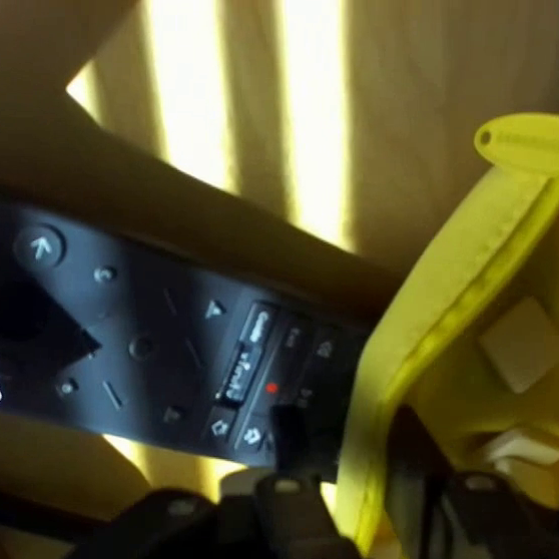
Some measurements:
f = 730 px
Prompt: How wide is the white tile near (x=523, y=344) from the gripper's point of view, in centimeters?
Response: 1.7 centimeters.

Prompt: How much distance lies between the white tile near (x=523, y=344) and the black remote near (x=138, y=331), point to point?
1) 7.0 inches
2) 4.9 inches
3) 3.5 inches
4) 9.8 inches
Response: 3

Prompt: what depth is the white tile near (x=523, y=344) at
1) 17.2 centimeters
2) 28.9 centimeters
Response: 1

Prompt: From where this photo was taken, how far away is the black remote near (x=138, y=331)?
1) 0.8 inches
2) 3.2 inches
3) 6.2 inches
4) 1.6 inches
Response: 3

